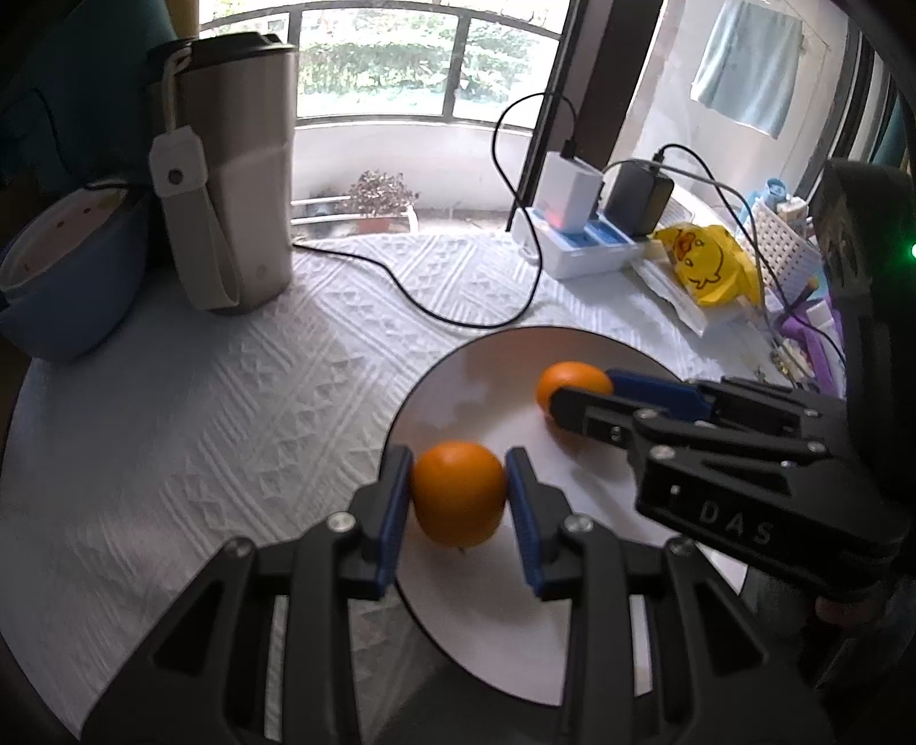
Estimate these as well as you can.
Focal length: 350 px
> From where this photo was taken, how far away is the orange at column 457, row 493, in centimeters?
Its depth is about 9.5 cm.
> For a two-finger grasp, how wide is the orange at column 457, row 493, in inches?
Somewhere near 1.1 in.
